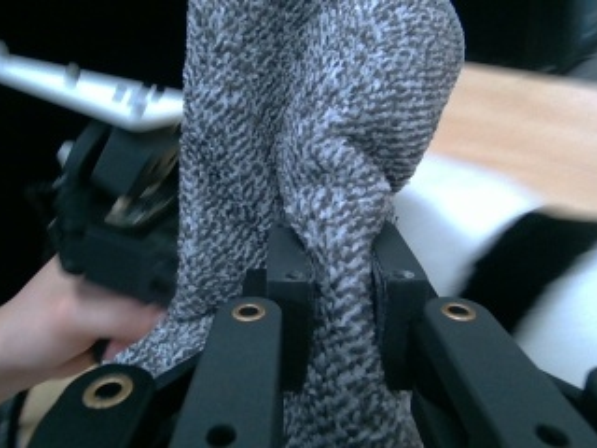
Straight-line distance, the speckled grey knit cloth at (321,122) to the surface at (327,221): 22 millimeters.
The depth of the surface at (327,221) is 85 millimeters.
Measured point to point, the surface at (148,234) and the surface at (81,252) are 31 millimeters apart.
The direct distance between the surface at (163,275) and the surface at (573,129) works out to 372 millimeters.
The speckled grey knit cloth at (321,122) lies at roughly 88 millimeters from the camera.
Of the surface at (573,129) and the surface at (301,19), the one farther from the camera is the surface at (573,129).
